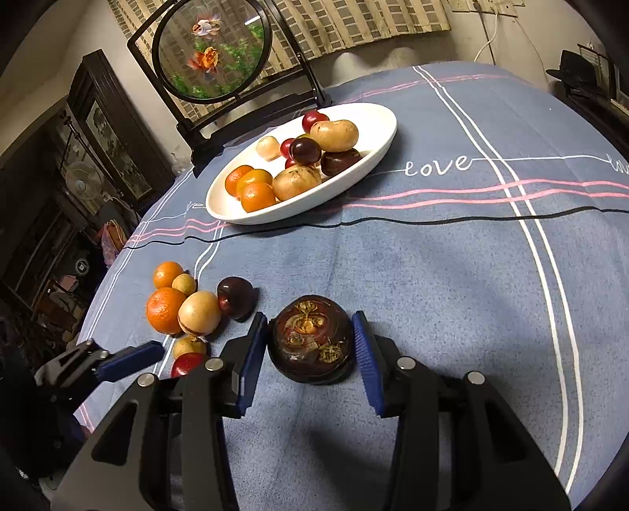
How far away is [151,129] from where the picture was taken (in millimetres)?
1251

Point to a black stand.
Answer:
[212,51]

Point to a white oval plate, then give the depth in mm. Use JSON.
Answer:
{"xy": [383, 147], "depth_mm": 191}

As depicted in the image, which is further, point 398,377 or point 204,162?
point 204,162

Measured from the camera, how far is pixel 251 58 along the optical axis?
365mm

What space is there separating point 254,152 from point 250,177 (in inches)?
5.68

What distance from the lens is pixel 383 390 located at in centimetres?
6.8

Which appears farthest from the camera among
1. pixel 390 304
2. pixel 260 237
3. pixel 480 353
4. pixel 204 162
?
pixel 204 162

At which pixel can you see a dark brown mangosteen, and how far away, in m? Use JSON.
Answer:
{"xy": [313, 344], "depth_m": 0.105}

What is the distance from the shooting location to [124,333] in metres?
0.248

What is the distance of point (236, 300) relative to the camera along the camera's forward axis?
17.0 centimetres

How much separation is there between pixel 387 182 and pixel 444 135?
3.89 inches

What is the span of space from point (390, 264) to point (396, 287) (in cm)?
1.8

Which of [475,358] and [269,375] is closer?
[475,358]

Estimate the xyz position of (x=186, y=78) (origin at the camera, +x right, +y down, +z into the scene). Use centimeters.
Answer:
(-29.1, -41.8, 39.3)

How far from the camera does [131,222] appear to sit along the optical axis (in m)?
1.712

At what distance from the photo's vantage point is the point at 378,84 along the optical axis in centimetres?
40.4

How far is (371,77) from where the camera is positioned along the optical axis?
46.7 centimetres

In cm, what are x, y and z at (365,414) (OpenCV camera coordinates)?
(2.7, 7.9, 10.1)

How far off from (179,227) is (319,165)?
26.7 centimetres
